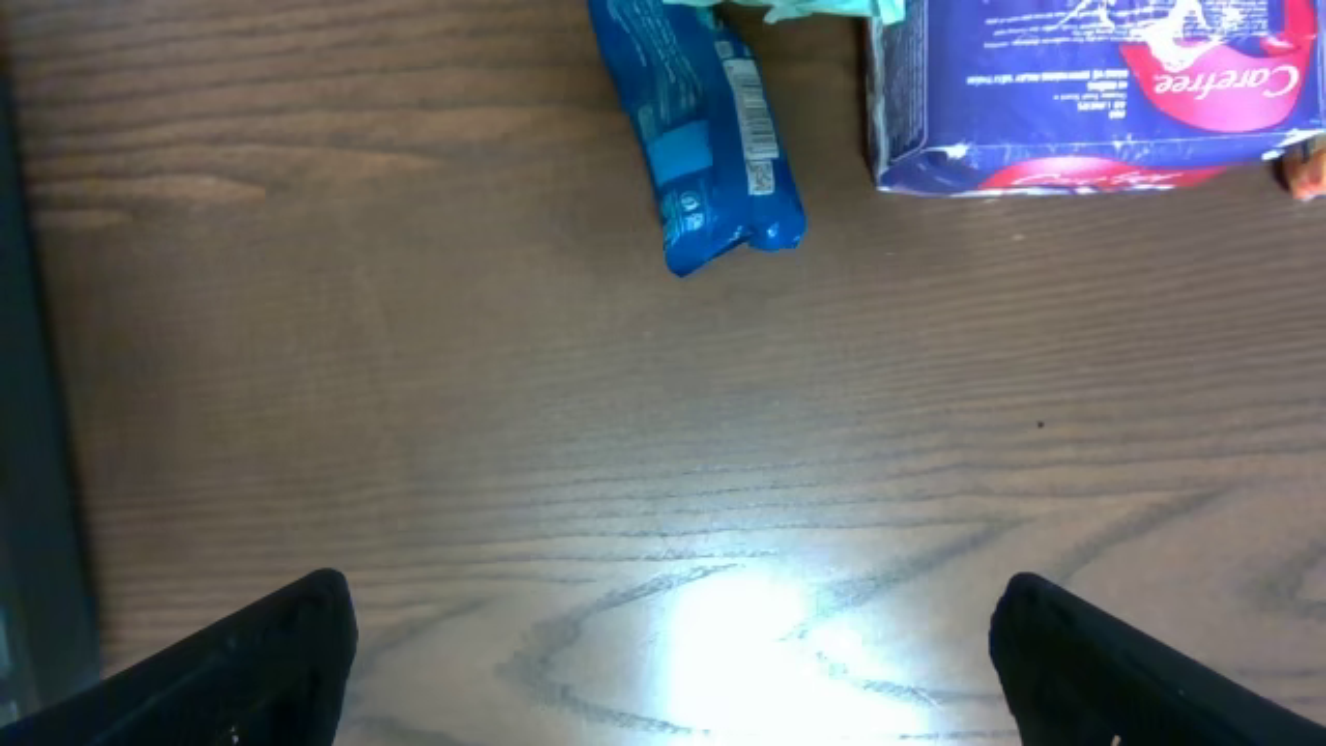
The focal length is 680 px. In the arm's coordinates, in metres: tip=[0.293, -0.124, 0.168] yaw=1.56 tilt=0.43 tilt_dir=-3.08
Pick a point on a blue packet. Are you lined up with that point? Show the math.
Blue packet: at (678, 61)
Going straight down, the gripper lands at: (678, 442)
Gap right in the image ≈ -0.002 m
Gap up in the image ≈ 0.139 m
Image right, in the arm's axes = (cos(yaw), sin(yaw)) = (cos(1.56), sin(1.56)) = (0.011, 1.000)
Image up, in the arm's axes = (-sin(yaw), cos(yaw)) = (-1.000, 0.011)
Move = gap right × image right + gap up × image up = -0.002 × (0.011, 1.000) + 0.139 × (-1.000, 0.011) = (-0.139, 0.000) m
Goal = tip + move = (0.293, -0.124) + (-0.139, 0.000) = (0.154, -0.124) m
Distance to move = √((-0.139)² + 0.000²) = 0.139 m
Lined up (within 0.02 m)? 0.139 ≥ 0.02, so no
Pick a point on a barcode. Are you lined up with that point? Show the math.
Barcode: at (742, 75)
Going straight down, the gripper lands at: (678, 442)
Gap right in the image ≈ 0.021 m
Gap up in the image ≈ 0.133 m
Image right, in the arm's axes = (cos(yaw), sin(yaw)) = (cos(1.56), sin(1.56)) = (0.011, 1.000)
Image up, in the arm's axes = (-sin(yaw), cos(yaw)) = (-1.000, 0.011)
Move = gap right × image right + gap up × image up = 0.021 × (0.011, 1.000) + 0.133 × (-1.000, 0.011) = (-0.133, 0.022) m
Goal = tip + move = (0.293, -0.124) + (-0.133, 0.022) = (0.160, -0.102) m
Distance to move = √((-0.133)² + 0.022²) = 0.135 m
Lined up (within 0.02 m)? 0.135 ≥ 0.02, so no
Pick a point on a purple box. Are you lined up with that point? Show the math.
Purple box: at (1047, 96)
Going straight down, the gripper lands at: (678, 442)
Gap right in the image ≈ 0.115 m
Gap up in the image ≈ 0.118 m
Image right, in the arm's axes = (cos(yaw), sin(yaw)) = (cos(1.56), sin(1.56)) = (0.011, 1.000)
Image up, in the arm's axes = (-sin(yaw), cos(yaw)) = (-1.000, 0.011)
Move = gap right × image right + gap up × image up = 0.115 × (0.011, 1.000) + 0.118 × (-1.000, 0.011) = (-0.117, 0.116) m
Goal = tip + move = (0.293, -0.124) + (-0.117, 0.116) = (0.176, -0.008) m
Distance to move = √((-0.117)² + 0.116²) = 0.165 m
Lined up (within 0.02 m)? 0.165 ≥ 0.02, so no
